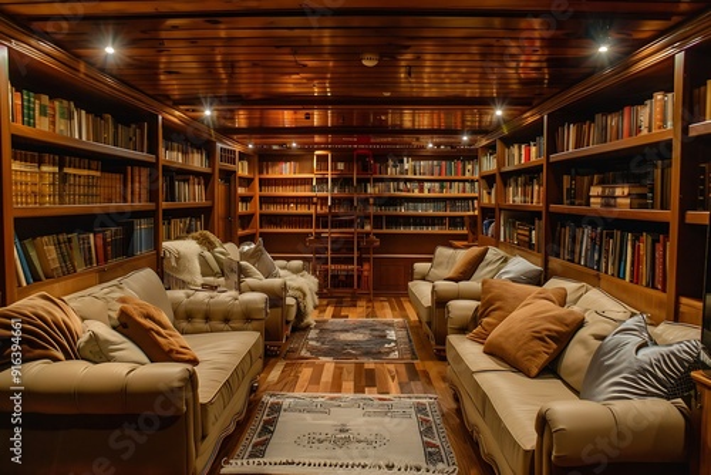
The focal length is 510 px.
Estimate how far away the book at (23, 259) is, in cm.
265.4
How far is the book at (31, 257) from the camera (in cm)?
275.4
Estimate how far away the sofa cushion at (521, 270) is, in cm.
391.4
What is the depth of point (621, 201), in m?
3.06
